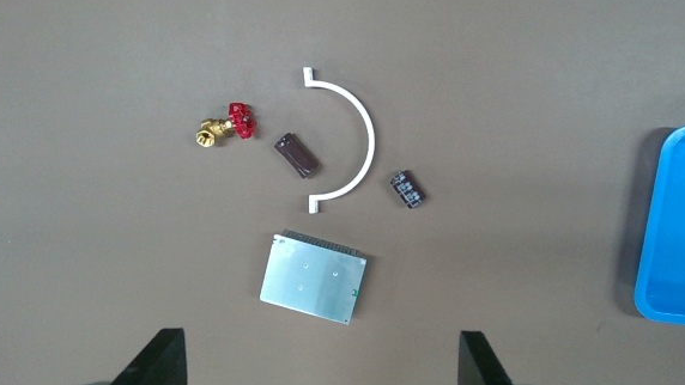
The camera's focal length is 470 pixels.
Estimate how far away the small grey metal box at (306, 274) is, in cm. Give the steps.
Actual size ≈ 12.8 cm
Opposite edges: (268, 263), (358, 289)
Apparent size = sqrt((358 - 268)^2 + (289 - 263)^2) = 94 px
Depth = focal length * actual size / apparent size = 470 * 12.8 / 94 = 64.0 cm
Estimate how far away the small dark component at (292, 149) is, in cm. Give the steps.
Actual size ≈ 6.4 cm
Opposite edges: (281, 137), (312, 172)
Apparent size = sqrt((312 - 281)^2 + (172 - 137)^2) = 47 px
Depth = focal length * actual size / apparent size = 470 * 6.4 / 47 = 64.0 cm
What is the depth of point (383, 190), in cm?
64.9
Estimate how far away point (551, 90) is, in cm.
61.5
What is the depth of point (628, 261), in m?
0.637
